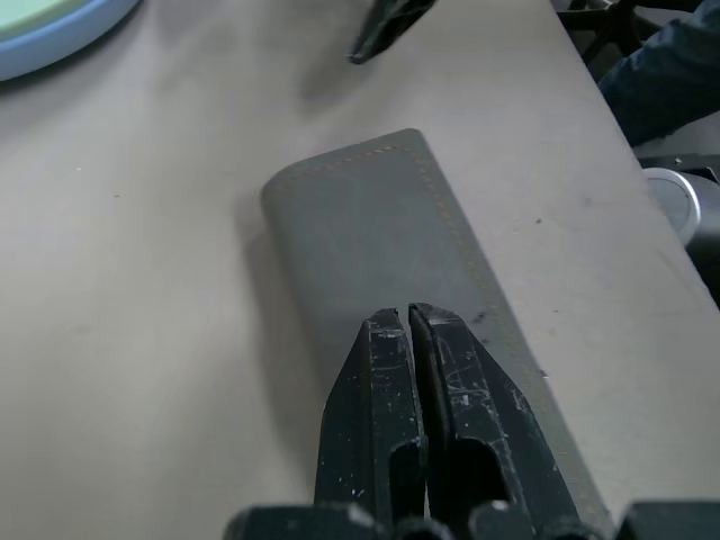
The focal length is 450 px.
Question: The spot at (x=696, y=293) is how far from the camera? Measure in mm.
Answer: around 174 mm

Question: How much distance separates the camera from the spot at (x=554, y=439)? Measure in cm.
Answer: around 12.9 cm

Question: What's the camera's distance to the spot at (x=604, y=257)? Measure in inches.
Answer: around 7.0 in

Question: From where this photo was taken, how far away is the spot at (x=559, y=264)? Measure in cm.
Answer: around 17.3 cm

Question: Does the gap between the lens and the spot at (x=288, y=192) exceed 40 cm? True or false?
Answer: false

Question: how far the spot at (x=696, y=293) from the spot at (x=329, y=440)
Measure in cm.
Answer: around 17.7 cm

